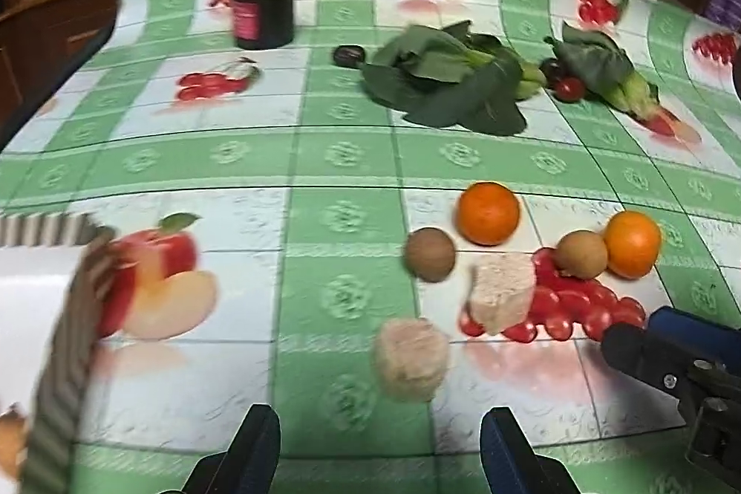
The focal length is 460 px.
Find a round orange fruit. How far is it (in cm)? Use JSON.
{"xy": [488, 210], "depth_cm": 19.8}
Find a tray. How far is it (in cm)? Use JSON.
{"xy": [18, 287], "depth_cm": 17.2}
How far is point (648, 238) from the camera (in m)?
0.189
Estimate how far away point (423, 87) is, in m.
0.285
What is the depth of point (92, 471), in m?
0.137
